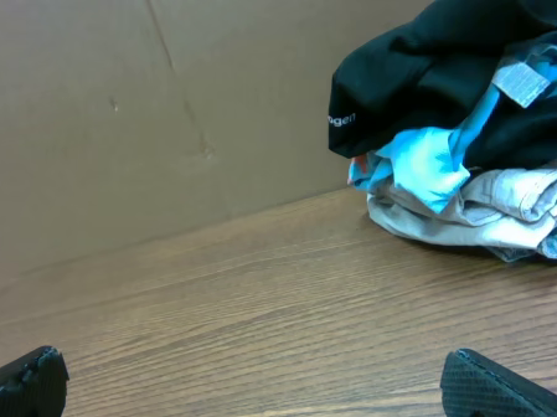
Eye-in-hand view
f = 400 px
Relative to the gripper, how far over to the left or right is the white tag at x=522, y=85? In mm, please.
Right 233 mm.

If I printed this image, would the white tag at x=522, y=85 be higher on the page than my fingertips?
Yes.

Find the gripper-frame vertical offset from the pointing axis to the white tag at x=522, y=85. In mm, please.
Up 35 mm.

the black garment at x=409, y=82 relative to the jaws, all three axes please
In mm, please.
Right 137 mm, then up 36 mm, then forward 303 mm.

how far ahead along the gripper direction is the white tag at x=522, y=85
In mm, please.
296 mm.

